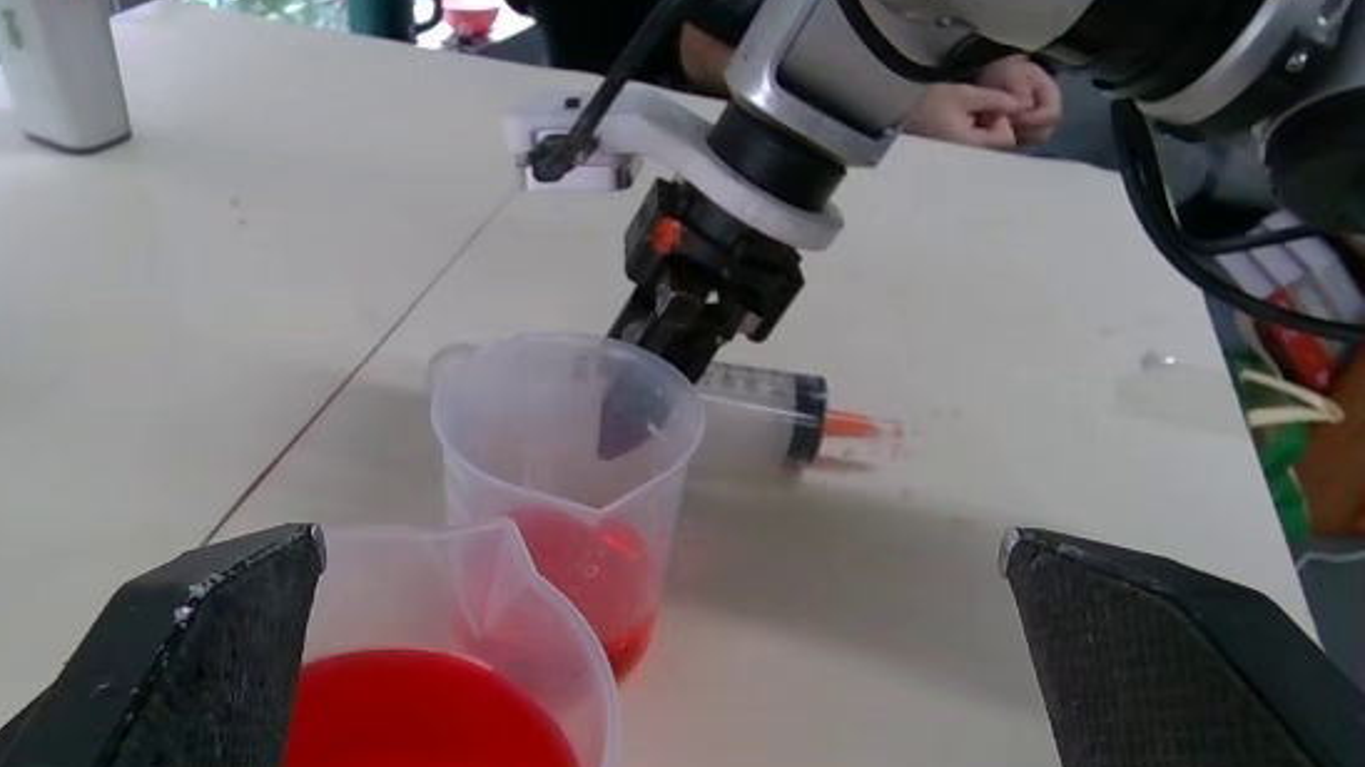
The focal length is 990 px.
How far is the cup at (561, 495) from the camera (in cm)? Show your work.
Real size ≈ 6.7 cm
Edges: (445, 467), (675, 523)
Size in the image = √((675 - 445)² + (523 - 467)²) = 237 px
Distance = focal length · real size / size in the image = 990 · 6.7 / 237 = 28.0 cm
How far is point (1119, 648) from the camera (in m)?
0.080
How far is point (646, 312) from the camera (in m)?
0.336
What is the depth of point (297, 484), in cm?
36.4
